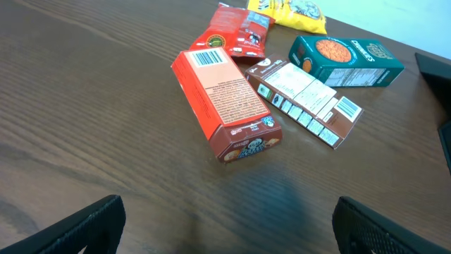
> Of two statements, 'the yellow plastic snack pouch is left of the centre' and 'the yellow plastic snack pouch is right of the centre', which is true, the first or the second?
The second
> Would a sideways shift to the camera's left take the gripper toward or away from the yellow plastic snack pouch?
Away from
